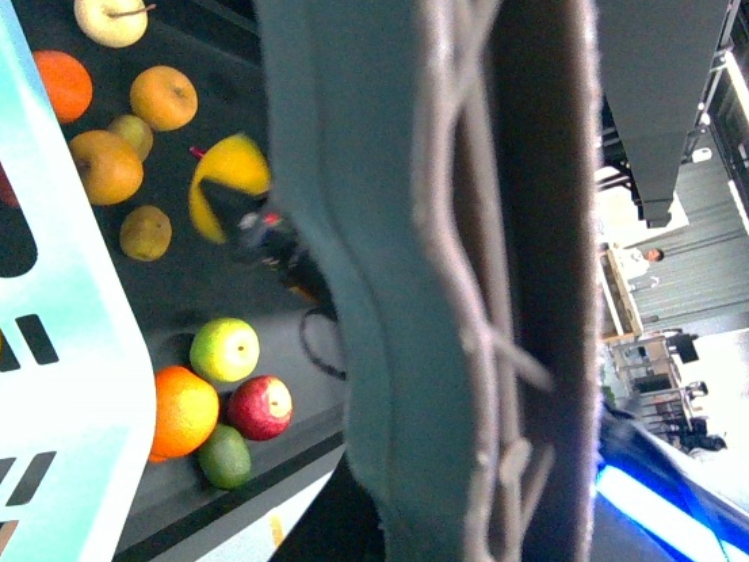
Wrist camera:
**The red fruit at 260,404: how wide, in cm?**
7.7 centimetres or so.

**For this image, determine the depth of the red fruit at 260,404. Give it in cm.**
The depth is 65.0 centimetres.

